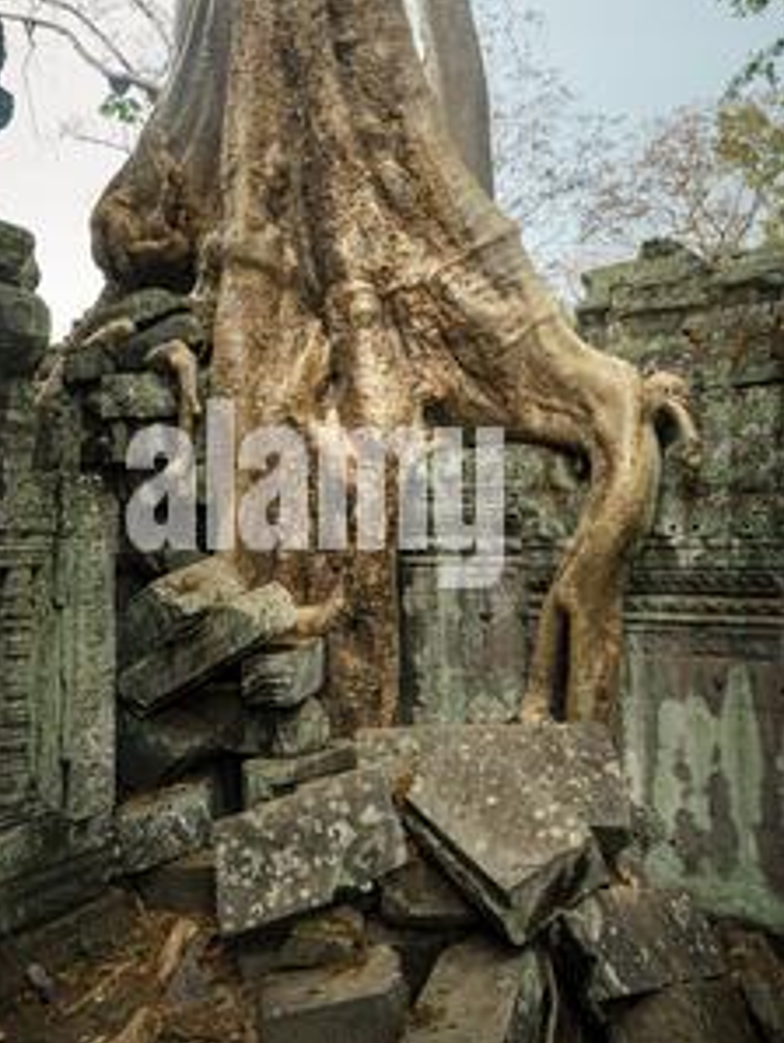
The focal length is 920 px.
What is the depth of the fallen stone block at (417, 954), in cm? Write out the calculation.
Edges: (370, 930), (456, 930)
Physical span ≈ 23.9 cm
Apparent span = 456 - 370 = 86 px
Distance from the camera = focal length × physical span / apparent span = 920 × 23.9 / 86 = 255.7 cm
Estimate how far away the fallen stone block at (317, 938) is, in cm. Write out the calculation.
Edges: (280, 953), (364, 925)
Physical span ≈ 24.6 cm
Apparent span = √((364 - 280)² + (953 - 925)²) = 89 px
Distance from the camera = focal length × physical span / apparent span = 920 × 24.6 / 89 = 254.3 cm
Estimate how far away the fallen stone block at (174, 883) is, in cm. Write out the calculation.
Edges: (135, 885), (215, 884)
Physical span ≈ 26.2 cm
Apparent span = √((215 - 135)² + (885 - 884)²) = 80 px
Distance from the camera = focal length × physical span / apparent span = 920 × 26.2 / 80 = 301.3 cm
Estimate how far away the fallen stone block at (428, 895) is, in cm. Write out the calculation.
Edges: (380, 911), (476, 911)
Physical span ≈ 26.9 cm
Apparent span = 476 - 380 = 96 px
Distance from the camera = focal length × physical span / apparent span = 920 × 26.9 / 96 = 257.8 cm
